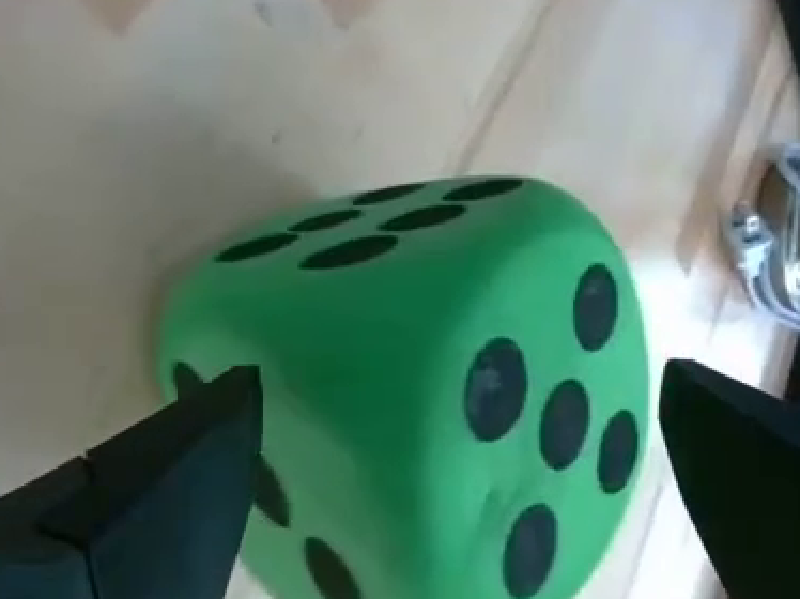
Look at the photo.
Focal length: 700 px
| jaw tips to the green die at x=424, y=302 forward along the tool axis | 6 mm |
